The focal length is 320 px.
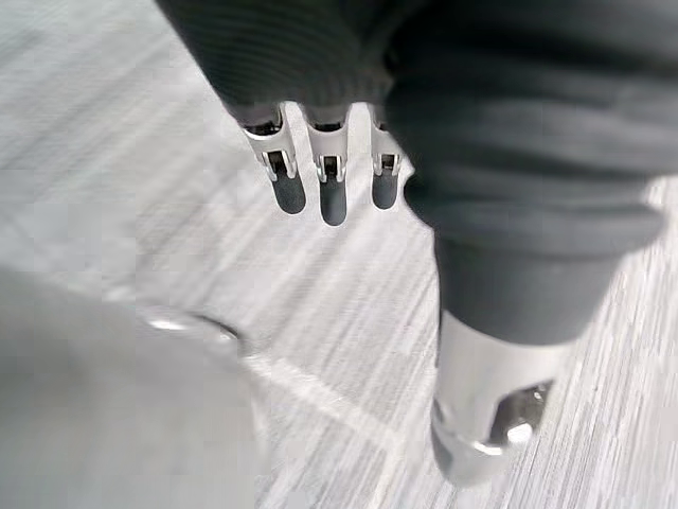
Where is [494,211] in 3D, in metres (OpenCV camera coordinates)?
(0.023, -0.008, 0.049)

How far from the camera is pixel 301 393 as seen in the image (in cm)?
53.2

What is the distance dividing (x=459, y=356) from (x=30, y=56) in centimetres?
61.7

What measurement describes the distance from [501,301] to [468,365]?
0.056 feet

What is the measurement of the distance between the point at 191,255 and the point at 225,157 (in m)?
0.16

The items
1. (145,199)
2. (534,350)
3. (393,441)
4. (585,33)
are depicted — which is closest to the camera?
(585,33)

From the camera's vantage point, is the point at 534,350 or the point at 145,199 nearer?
the point at 534,350

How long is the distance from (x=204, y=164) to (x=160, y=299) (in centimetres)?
21.2

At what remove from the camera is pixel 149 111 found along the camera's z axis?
1.510ft

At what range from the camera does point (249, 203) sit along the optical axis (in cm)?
51.8

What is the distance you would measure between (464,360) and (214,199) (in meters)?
0.50

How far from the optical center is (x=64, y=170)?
406 millimetres

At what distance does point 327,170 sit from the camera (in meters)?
0.18

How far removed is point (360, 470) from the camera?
572 mm

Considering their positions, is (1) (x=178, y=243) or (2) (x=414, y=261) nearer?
(1) (x=178, y=243)

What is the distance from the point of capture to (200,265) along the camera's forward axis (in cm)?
47.3

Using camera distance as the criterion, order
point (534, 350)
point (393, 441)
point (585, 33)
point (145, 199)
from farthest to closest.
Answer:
1. point (393, 441)
2. point (145, 199)
3. point (534, 350)
4. point (585, 33)

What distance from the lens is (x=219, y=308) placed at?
480mm

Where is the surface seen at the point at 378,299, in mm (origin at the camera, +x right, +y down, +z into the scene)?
(59, 72, 627)

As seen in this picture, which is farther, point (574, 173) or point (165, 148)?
point (165, 148)

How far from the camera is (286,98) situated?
71 mm

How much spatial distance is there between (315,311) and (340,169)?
0.40 metres

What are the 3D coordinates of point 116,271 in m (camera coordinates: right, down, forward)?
(-0.310, 0.012, 0.423)
